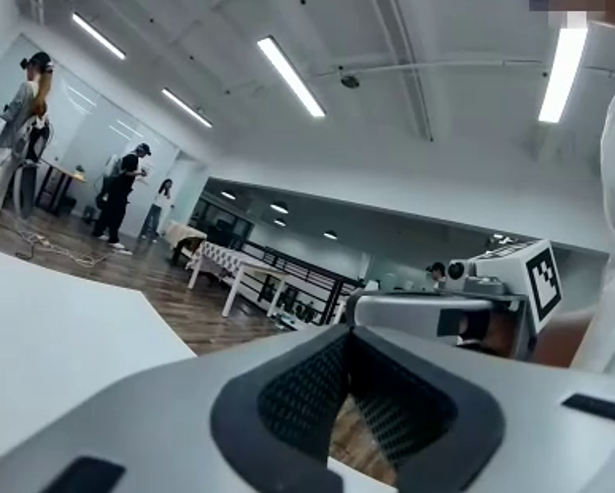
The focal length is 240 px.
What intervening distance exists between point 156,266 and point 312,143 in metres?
3.422

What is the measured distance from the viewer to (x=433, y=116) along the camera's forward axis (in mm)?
2633

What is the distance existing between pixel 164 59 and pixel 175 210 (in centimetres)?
327.0

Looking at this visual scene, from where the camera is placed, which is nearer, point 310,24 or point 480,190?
point 310,24

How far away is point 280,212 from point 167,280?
280.8cm

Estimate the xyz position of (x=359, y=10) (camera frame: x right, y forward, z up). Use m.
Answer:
(0.450, 1.751, 2.439)

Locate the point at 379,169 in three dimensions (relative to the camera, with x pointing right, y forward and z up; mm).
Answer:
(1089, 3453, 1188)

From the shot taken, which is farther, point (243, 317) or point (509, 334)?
point (243, 317)

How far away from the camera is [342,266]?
188.28 inches

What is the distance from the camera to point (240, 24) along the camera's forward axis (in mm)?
2505

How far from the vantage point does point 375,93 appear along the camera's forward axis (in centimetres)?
277.7

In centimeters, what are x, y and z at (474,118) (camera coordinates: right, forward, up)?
(211.3, 234.0, 162.3)

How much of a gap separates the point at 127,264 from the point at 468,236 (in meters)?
5.653

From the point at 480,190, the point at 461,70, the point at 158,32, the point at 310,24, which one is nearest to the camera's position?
the point at 461,70

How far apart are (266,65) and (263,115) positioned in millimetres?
1470

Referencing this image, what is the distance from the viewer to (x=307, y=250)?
5067mm

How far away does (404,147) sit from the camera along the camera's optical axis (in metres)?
3.265

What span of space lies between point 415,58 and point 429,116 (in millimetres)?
977

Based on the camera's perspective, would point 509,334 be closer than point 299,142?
Yes

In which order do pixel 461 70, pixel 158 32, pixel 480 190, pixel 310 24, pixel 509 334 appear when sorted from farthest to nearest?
pixel 158 32
pixel 480 190
pixel 310 24
pixel 461 70
pixel 509 334

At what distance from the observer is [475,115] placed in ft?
7.473

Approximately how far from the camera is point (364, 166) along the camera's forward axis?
359.5cm

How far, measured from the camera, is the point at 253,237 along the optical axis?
18.202 ft
